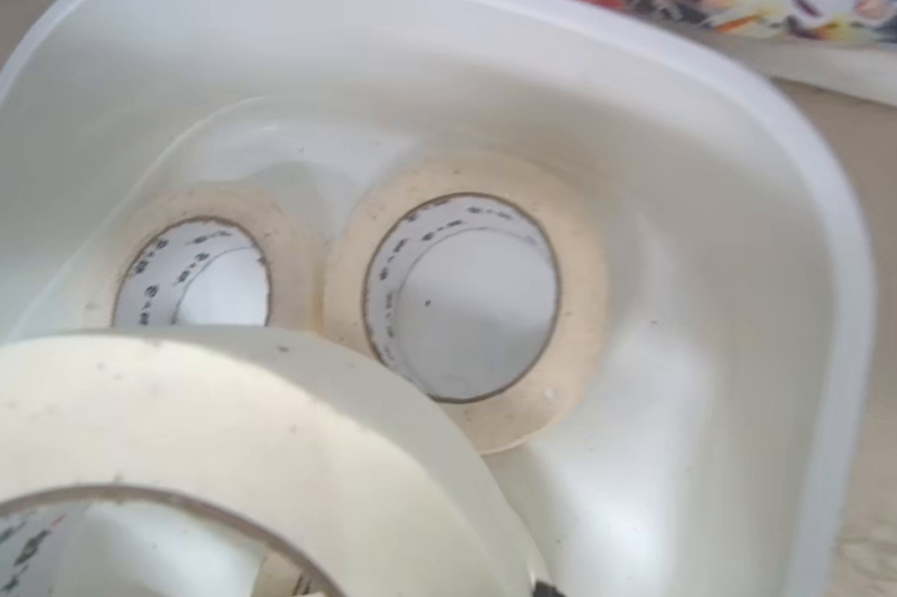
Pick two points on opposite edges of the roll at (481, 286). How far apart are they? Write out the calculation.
Physical span ≈ 11.9 cm
Edges: (365, 198), (595, 373)
Span in the image = √((595 - 365)² + (373 - 198)²) = 289 px
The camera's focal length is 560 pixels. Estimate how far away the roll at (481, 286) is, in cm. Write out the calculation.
Distance = focal length × physical span / span in the image = 560 × 11.9 / 289 = 23.1 cm
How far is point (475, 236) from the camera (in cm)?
26.9
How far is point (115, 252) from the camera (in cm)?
27.0
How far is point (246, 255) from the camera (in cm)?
29.5
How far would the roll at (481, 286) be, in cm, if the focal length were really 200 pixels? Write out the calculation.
Distance = focal length × physical span / span in the image = 200 × 11.9 / 289 = 8.2 cm
